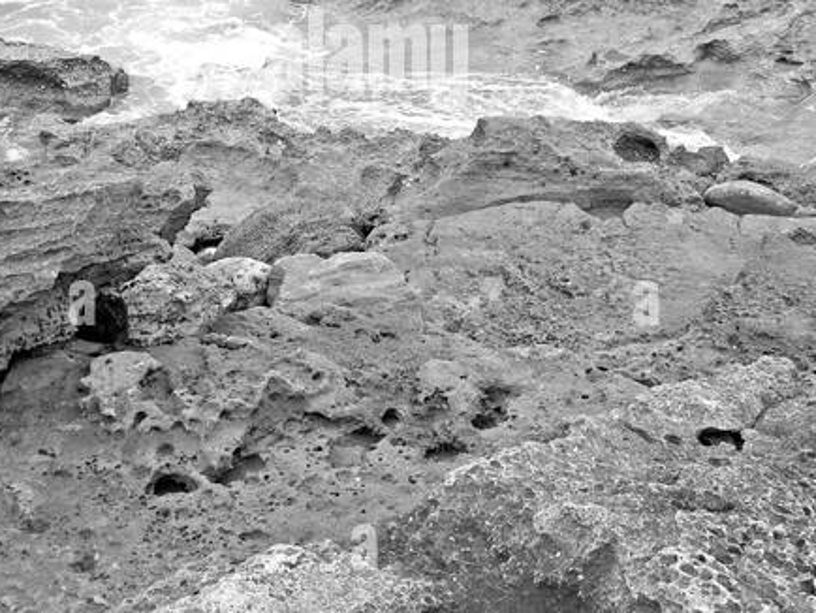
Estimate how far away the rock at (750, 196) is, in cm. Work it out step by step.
Endpoints: (704, 203), (797, 204)
Physical size ≈ 34.8 cm
Apparent size = √((797 − 704)² + (204 − 203)²) = 93 px
Focal length ≈ 1330 px
Distance = focal length × physical size ÷ apparent size = 1330 × 34.8 ÷ 93 = 497.7 cm
